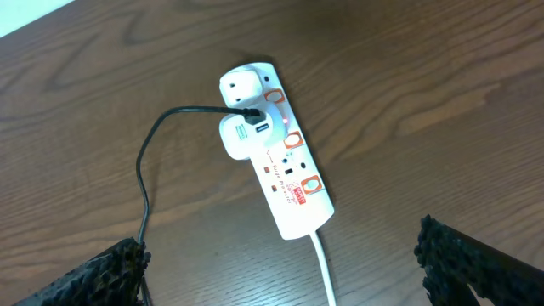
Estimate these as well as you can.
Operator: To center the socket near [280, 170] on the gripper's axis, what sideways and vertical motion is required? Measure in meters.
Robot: right: 0.011 m and down: 0.076 m
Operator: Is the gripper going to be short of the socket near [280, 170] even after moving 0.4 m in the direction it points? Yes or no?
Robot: no
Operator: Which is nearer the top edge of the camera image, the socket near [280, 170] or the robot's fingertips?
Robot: the socket near [280, 170]
